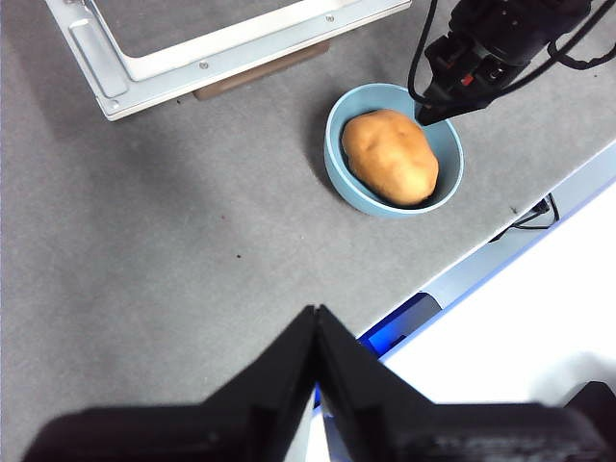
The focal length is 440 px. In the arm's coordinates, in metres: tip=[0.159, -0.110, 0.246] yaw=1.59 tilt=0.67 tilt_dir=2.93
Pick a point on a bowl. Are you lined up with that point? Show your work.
Bowl: at (352, 195)
Spot straight below the gripper: (265, 355)
Error right in the image ≈ 0.068 m
Error up in the image ≈ 0.129 m
Image right, in the arm's axes = (cos(yaw), sin(yaw)) = (cos(1.59), sin(1.59)) = (-0.019, 1.000)
Image up, in the arm's axes = (-sin(yaw), cos(yaw)) = (-1.000, -0.019)
Move = error right × image right + error up × image up = 0.068 × (-0.019, 1.000) + 0.129 × (-1.000, -0.019) = (-0.130, 0.066) m
New position = tip + move = (0.159, -0.110) + (-0.130, 0.066) = (0.029, -0.044) m
Length of the move = √((-0.130)² + 0.066²) = 0.146 m
Lined up (within 0.02 m)? 0.146 ≥ 0.02, so no
